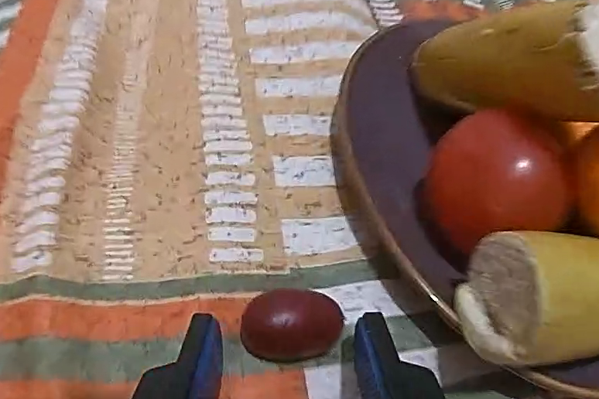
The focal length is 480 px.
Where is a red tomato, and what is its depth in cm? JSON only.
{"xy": [498, 174], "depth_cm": 12.5}
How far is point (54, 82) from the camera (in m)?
0.168
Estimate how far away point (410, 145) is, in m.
0.170
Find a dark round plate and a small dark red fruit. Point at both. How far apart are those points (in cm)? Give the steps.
Dark round plate: at (386, 135), depth ≈ 16.5 cm
Small dark red fruit: at (287, 324), depth ≈ 12.0 cm
Gap across the image ≈ 6.5 cm
Depth gap = 16.5 − 12.0 = 4.5 cm
Total distance = √(gap across the image² + depth gap²) = √(6.5² + 4.5²) = 7.9 cm
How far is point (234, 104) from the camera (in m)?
0.182
